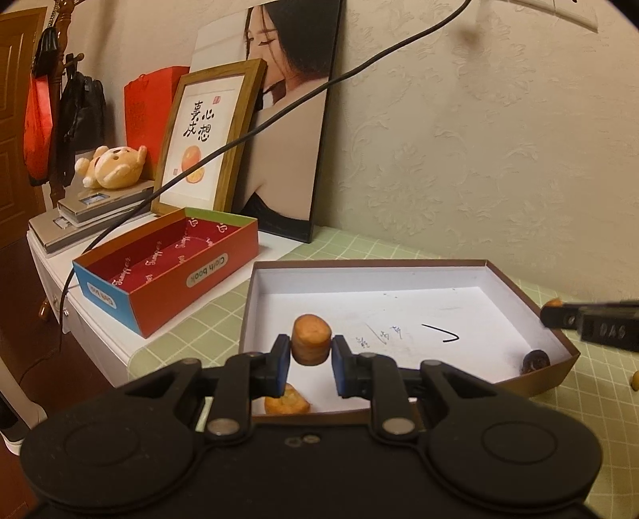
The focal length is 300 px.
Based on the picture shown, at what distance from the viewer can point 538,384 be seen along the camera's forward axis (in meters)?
0.208

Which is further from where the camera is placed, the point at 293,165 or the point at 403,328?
the point at 293,165

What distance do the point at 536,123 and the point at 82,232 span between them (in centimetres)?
89.3

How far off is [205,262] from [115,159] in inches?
20.67

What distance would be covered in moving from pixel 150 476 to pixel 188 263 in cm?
31.3

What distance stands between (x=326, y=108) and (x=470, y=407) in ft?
1.591

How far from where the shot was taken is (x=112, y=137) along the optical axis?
86.6 centimetres

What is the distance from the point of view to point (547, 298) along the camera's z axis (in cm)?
37.1

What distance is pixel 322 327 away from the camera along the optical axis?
0.151 metres

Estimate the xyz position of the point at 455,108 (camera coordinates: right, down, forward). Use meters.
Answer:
(0.232, -0.266, 0.390)

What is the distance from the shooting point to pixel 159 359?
0.262 metres

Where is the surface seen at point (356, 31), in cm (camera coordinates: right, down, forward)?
(7.6, -42.9, 39.9)

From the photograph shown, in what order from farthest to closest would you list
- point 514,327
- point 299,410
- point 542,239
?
point 542,239 → point 514,327 → point 299,410

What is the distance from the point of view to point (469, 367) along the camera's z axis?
264mm

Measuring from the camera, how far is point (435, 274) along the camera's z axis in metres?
0.381

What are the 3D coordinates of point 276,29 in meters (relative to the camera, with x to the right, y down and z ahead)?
(-0.072, -0.473, 0.433)

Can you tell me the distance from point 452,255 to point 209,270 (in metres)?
0.409

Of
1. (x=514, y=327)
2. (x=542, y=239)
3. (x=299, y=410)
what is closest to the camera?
(x=299, y=410)

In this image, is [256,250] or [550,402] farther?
[256,250]

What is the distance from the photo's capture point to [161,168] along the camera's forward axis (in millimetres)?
603

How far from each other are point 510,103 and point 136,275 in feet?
2.140

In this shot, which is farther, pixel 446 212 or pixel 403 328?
pixel 446 212

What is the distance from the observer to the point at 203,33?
51.5cm
